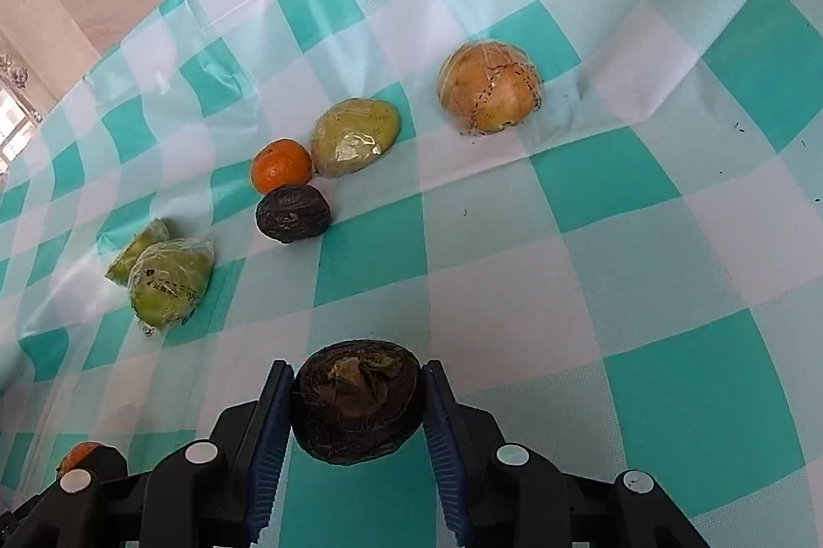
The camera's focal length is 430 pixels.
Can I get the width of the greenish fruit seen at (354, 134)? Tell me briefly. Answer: 2.4 in wide.
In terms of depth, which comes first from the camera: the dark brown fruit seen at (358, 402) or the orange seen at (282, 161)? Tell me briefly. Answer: The dark brown fruit is closer.
